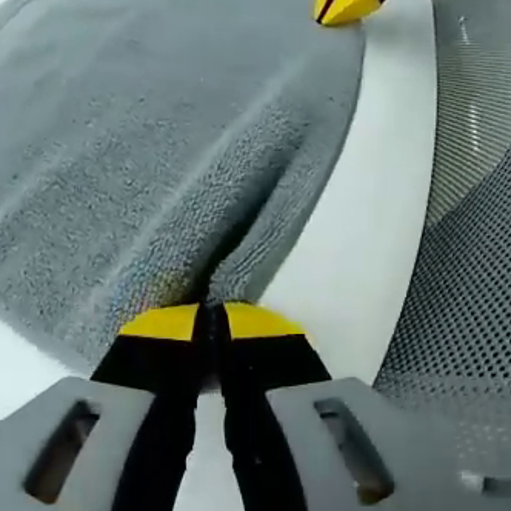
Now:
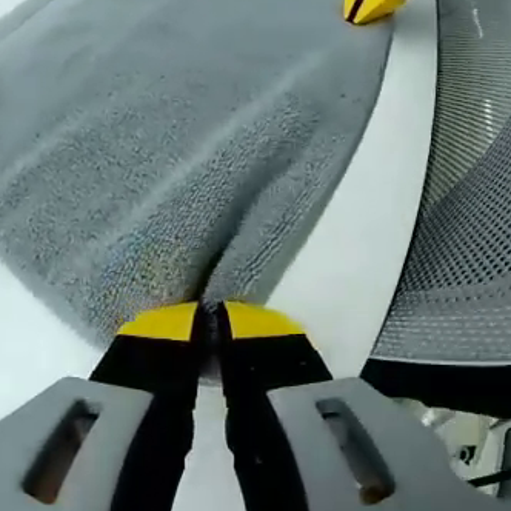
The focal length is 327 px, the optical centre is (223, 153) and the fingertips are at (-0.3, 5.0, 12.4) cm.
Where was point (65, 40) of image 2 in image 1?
[27, 66]
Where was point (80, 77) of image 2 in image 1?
[52, 105]
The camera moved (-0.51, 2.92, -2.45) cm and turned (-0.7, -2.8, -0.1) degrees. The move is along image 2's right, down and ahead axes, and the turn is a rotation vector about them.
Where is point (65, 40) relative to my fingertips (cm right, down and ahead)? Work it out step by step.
In image 1: (27, 66)
Lens distortion: too large to triangulate
Estimated depth ≈ 23.3 cm
Right of the camera ≈ -12.9 cm
Down from the camera ≈ -9.2 cm
From the fingertips = (right, down, depth) − fingertips = (-12.9, -9.2, 23.3) − (-0.3, 5.0, 12.4) = (-12.6, -14.2, 10.9) cm
If I closed now, would that point be between the fingertips? no
